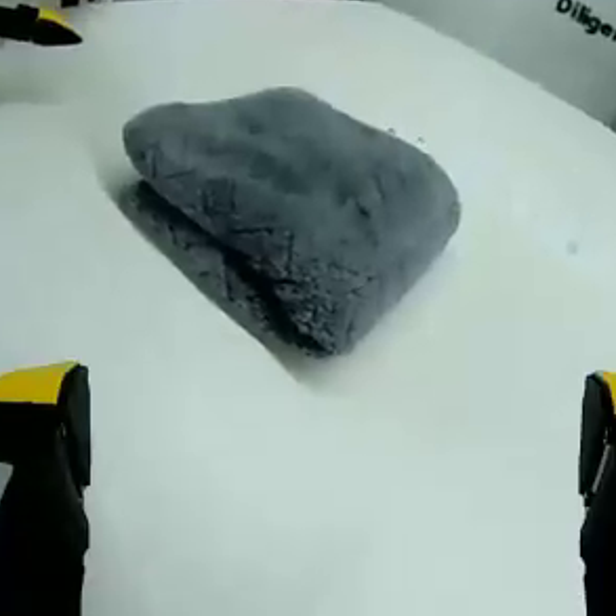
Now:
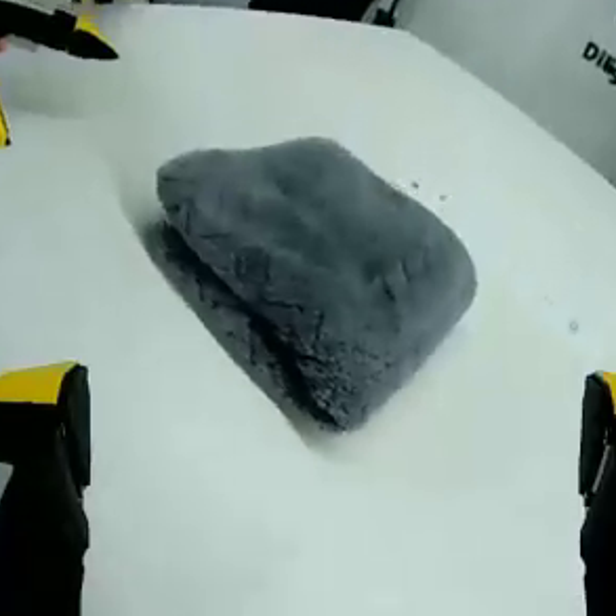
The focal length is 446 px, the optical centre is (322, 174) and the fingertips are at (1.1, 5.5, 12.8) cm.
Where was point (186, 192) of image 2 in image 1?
[151, 140]
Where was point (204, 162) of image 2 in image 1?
[169, 114]
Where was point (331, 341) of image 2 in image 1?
[304, 260]
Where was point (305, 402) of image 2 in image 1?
[287, 331]
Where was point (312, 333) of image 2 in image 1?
[284, 254]
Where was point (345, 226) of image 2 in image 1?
[313, 154]
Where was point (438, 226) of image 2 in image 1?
[414, 152]
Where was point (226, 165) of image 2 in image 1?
[190, 114]
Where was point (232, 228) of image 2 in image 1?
[196, 165]
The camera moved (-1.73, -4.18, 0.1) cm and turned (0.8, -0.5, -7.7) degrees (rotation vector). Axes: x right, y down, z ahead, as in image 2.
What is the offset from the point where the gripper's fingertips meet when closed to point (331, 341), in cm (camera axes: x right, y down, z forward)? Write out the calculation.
Same point in image 1: (304, 260)
Lens distortion: too large to triangulate
Depth by eye ~ 21.8 cm
Right of the camera ~ 0.4 cm
Down from the camera ~ 8.6 cm
From the fingertips = (right, down, depth) - fingertips = (0.4, 8.6, 21.8) - (1.1, 5.5, 12.8) = (-0.7, 3.1, 9.0) cm
Between the fingers? no
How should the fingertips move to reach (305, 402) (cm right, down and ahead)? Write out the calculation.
Same point in image 1: (287, 331)
Lens distortion: too large to triangulate
Depth by eye ~ 22.6 cm
Right of the camera ~ -0.9 cm
Down from the camera ~ 12.7 cm
From the fingertips = (right, down, depth) - fingertips = (-0.9, 12.7, 22.6) - (1.1, 5.5, 12.8) = (-2.0, 7.2, 9.8) cm
Between the fingers? no
